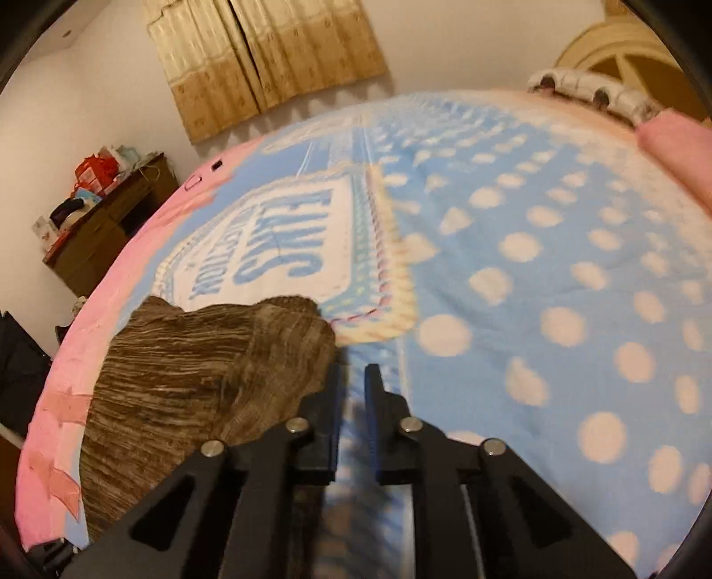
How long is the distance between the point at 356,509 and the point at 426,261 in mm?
174

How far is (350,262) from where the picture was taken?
9.02 inches

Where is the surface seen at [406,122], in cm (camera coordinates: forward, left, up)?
(50.7, -13.3, 40.9)

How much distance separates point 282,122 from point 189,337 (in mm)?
2057

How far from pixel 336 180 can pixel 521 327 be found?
313 mm

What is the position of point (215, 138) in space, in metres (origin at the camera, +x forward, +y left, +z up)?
(1.688, 1.044, 1.311)

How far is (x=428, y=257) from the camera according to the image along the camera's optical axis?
0.670 feet

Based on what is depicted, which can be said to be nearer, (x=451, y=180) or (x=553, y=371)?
(x=553, y=371)

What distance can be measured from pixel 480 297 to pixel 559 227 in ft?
0.394

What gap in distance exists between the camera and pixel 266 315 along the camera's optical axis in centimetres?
16.7

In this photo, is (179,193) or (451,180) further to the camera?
(179,193)

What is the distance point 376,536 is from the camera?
9.4cm

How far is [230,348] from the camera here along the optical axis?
154 mm

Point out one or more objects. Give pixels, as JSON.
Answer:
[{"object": "dark wooden desk", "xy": [106, 214]}]

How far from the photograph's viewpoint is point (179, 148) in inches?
66.62

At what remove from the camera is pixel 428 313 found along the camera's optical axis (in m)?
0.173

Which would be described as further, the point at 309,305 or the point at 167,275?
the point at 167,275

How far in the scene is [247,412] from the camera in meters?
0.127
